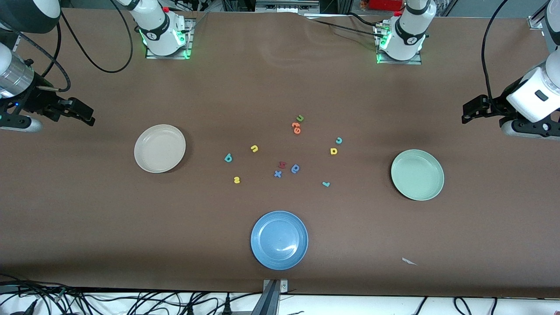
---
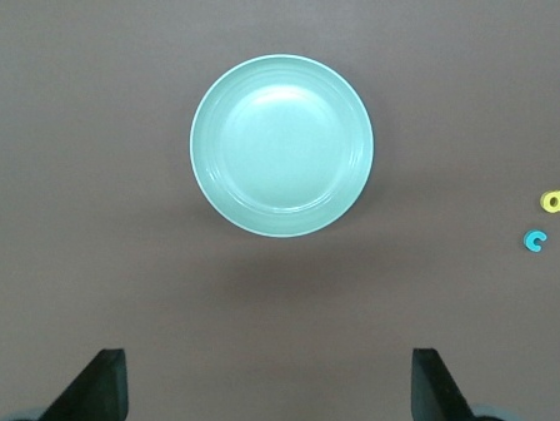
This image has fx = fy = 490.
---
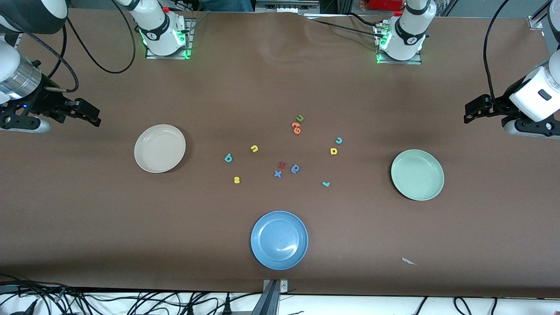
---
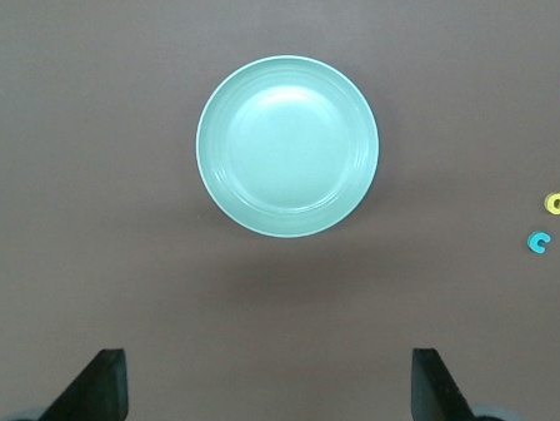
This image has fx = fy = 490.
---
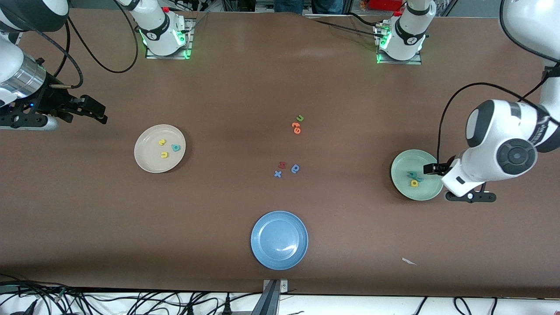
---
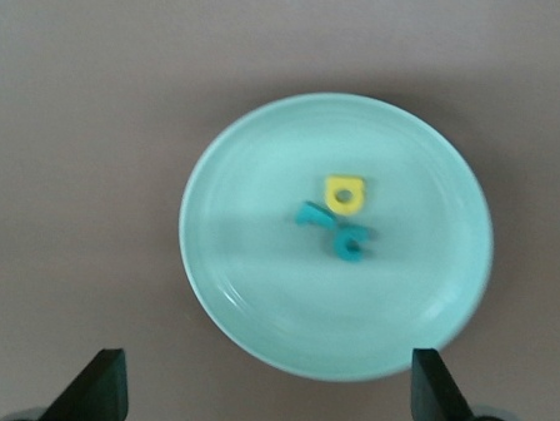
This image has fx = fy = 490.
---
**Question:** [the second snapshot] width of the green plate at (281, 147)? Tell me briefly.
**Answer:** The green plate at (281, 147) measures 19.8 centimeters across.

